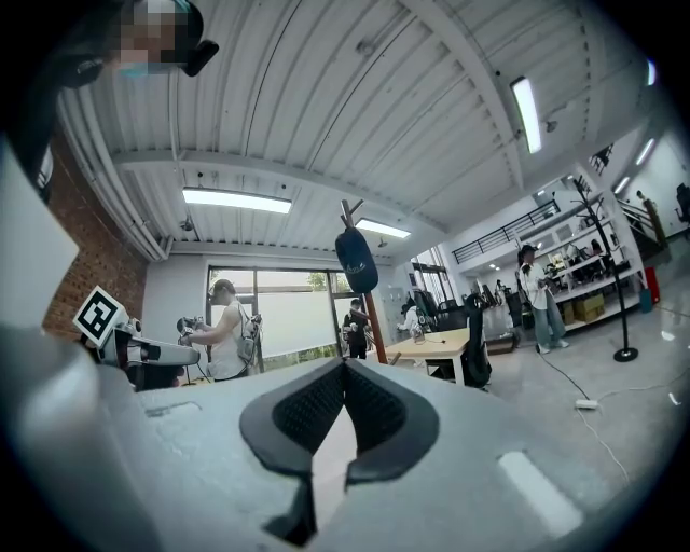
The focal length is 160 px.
Input: What distance separates the spot at (x=283, y=180) from the camera?
Output: Approximately 1.56 metres.
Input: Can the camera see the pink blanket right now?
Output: No.
Input: The spot at (x=268, y=336): how much farther than the spot at (x=390, y=209)?
Output: Approximately 0.54 metres.
Input: Pick the farther one: the cap at (x=356, y=261) or the spot at (x=298, y=293). Write can't see it for anything that's not in the picture.
Output: The spot at (x=298, y=293).
